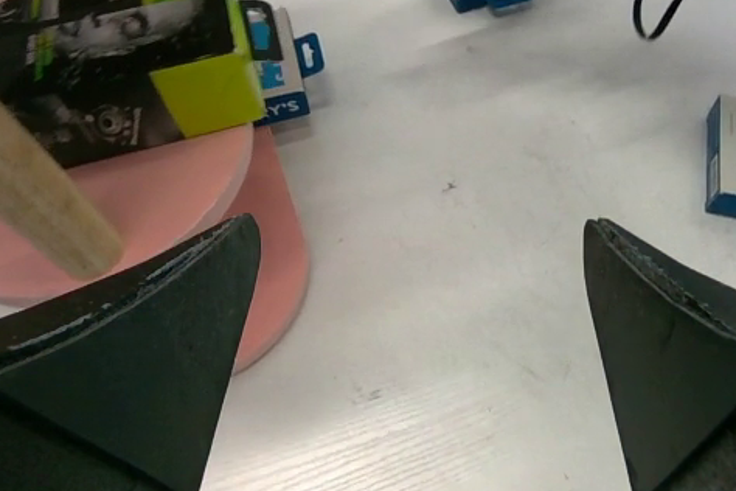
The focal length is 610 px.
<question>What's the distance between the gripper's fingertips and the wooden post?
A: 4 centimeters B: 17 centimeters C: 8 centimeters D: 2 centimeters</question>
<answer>B</answer>
